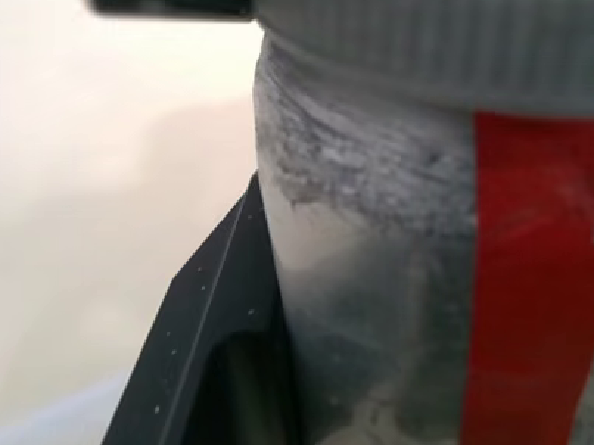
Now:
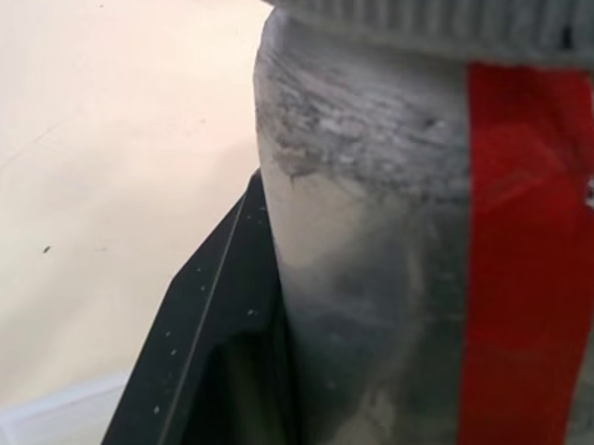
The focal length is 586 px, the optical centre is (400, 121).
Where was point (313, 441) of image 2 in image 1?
on the gripper
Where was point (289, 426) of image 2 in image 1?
on the gripper
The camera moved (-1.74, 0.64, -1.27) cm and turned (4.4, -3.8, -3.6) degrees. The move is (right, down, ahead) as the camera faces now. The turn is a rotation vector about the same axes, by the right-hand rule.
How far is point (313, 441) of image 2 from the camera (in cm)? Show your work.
Same point in image 1: it moves with the camera, so can't triangulate
Depth ≈ 6.5 cm
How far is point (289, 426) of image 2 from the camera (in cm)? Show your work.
Same point in image 1: it moves with the camera, so can't triangulate
Depth ≈ 6.4 cm
